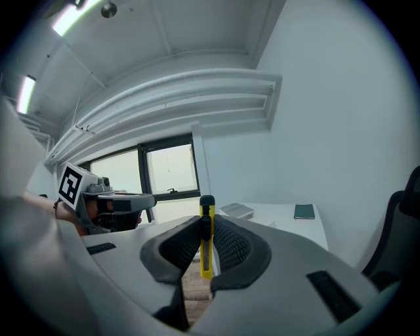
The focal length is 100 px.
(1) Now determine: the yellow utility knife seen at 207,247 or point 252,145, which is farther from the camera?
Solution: point 252,145
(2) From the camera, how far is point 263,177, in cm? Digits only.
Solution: 115.2
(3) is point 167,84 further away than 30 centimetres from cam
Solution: Yes.
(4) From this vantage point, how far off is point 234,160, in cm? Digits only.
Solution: 117.0
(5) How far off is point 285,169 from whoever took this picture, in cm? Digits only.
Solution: 99.0
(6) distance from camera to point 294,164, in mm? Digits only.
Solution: 824
